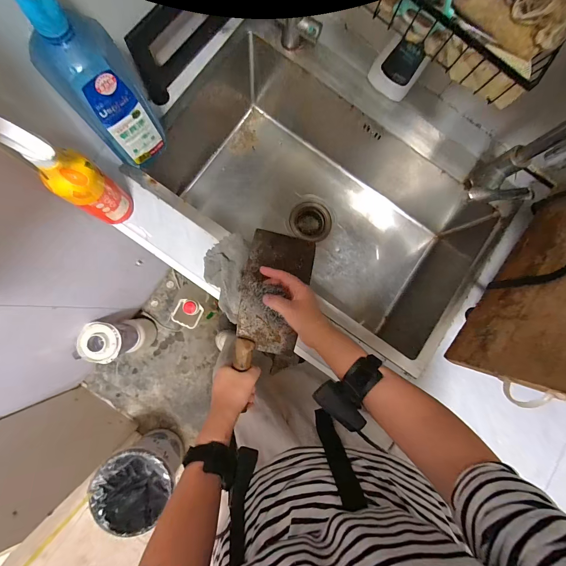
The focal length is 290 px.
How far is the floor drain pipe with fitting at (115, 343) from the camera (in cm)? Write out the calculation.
Endpoints: (75, 343), (156, 338)
Real size ≈ 29.3 cm
Size in the image = √((156 − 75)² + (343 − 338)²) = 81 px
Distance from the camera = focal length × real size ÷ size in the image = 290 × 29.3 ÷ 81 = 104.9 cm
